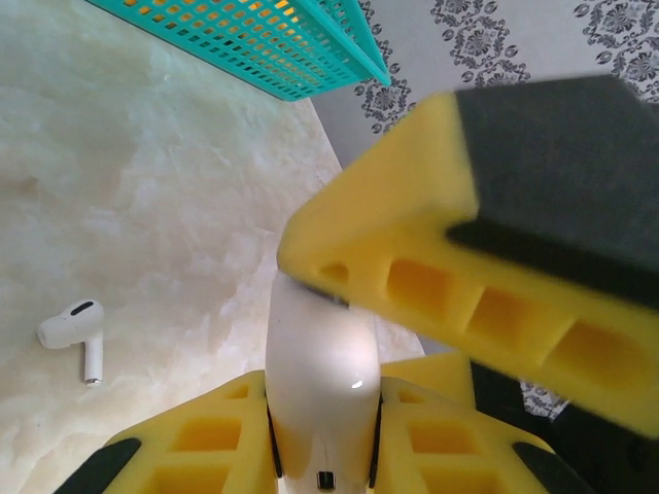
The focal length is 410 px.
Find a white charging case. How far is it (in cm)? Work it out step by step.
Pixel: (319, 401)
Opposite edges: (266, 382), (380, 382)
Apparent size = 380 - 266 = 114 px
Physical size ≈ 2.0 cm
Distance from the camera = focal length · physical size / apparent size = 410 · 2.0 / 114 = 7.2 cm
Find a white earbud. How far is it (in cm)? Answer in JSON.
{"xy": [74, 331], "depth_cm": 15.0}
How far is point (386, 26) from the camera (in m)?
0.544
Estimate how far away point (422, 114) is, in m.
0.066
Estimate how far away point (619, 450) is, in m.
0.091
